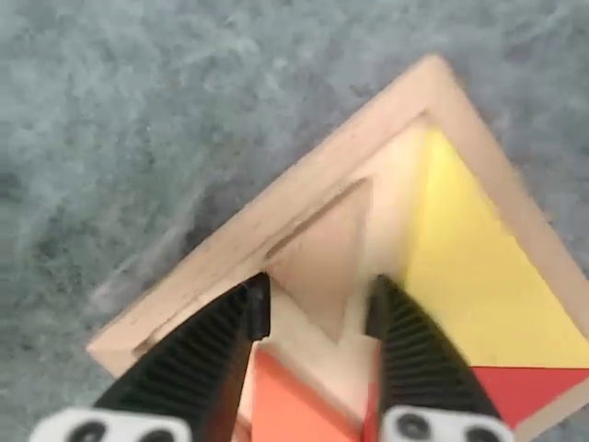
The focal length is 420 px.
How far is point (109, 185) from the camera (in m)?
0.114
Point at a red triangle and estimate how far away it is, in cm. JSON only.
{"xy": [518, 390], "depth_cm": 13.0}
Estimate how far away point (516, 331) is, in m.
0.123
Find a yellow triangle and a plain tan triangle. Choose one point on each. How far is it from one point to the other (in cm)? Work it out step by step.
Yellow triangle: pixel (471, 275), depth ≈ 11.8 cm
Plain tan triangle: pixel (311, 264), depth ≈ 12.1 cm
Difference across the image ≈ 4.5 cm
Depth difference = 12.1 - 11.8 = 0.3 cm
Distance = √(difference across the image² + depth difference²) = √(4.5² + 0.3²) = 4.5 cm
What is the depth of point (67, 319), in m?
0.125
